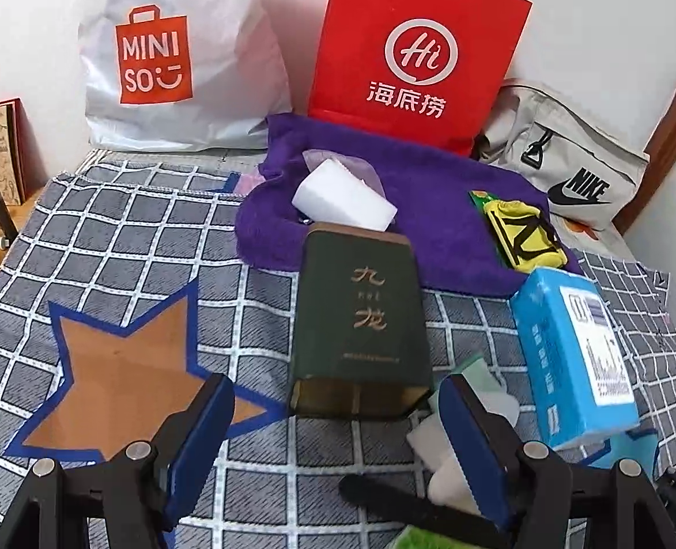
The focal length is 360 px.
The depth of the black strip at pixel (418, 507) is 7 inches.
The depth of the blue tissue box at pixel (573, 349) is 9 inches.
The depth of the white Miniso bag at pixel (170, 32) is 9 inches.
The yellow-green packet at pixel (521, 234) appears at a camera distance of 14 inches.
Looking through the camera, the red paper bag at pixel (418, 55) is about 14 inches away.
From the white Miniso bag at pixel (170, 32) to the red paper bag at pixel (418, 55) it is 11 inches.
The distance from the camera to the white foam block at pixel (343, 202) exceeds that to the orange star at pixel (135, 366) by 3 inches.
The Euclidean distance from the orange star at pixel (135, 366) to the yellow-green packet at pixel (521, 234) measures 15 inches.
